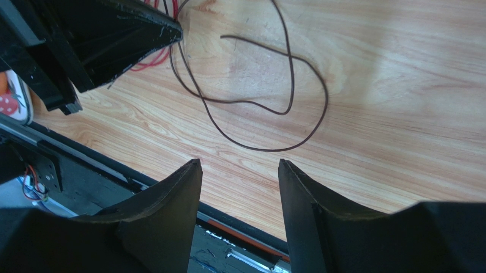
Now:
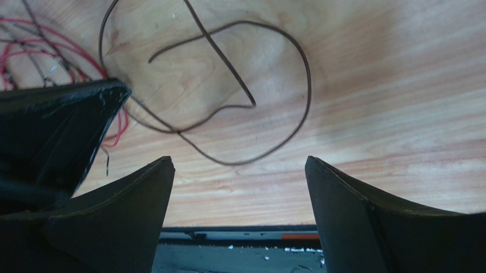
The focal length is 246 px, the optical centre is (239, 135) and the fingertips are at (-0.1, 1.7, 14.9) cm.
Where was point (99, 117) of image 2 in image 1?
[150, 42]
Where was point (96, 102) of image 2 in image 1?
[156, 30]
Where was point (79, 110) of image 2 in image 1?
[143, 28]
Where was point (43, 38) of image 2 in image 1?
out of view
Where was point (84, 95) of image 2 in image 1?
[154, 21]
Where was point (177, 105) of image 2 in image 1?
[213, 78]
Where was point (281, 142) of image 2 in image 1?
[268, 151]
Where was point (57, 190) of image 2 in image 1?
[89, 77]
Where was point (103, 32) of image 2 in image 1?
out of view
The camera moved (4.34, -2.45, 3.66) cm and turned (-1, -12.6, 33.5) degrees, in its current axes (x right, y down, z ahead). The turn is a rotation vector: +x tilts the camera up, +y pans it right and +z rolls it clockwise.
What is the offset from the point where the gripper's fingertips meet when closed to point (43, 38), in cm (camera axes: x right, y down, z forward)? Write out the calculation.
In image 1: out of view, so can't triangulate
Depth by eye ≈ 17.8 cm
Right of the camera ≈ -14.5 cm
Down from the camera ≈ -7.2 cm
Offset = (right, down, depth) − fingertips = (-14.5, -7.2, 17.8) − (-0.1, 1.7, 14.9) = (-14.4, -8.9, 2.9) cm
Would closing now pinch that exact spot? no
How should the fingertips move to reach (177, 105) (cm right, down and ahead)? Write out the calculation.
In image 1: (213, 78)
Lens distortion: small
Corrected for the turn = (213, 78) rotated by (1, 12.6, -33.5) degrees = (236, 83)
Disparity in x = 236 − 177 = 59 px
Pixels from centre = 236 − 239 = -3 px
Depth = (focal length × move right − pixels from centre × move ahead) ÷ disparity = (246 × 4.34 − (-3) × 3.66) ÷ 59 = (1067.64 − (-10.98)) ÷ 59 = 1078.62 ÷ 59 = 18.3 cm
Right of the camera = (x − centre x) × depth ÷ focal length = (177 − 239) × 18.3 ÷ 246 = -4.6 cm
Down from the camera = (y − centre y) × depth ÷ focal length = (105 − 135) × 18.3 ÷ 246 = -2.2 cm
Offset = (right, down, depth) − fingertips = (-4.6, -2.2, 18.3) − (-0.1, 1.7, 14.9) = (-4.5, -3.9, 3.4) cm
Would closing now pinch that exact spot? no
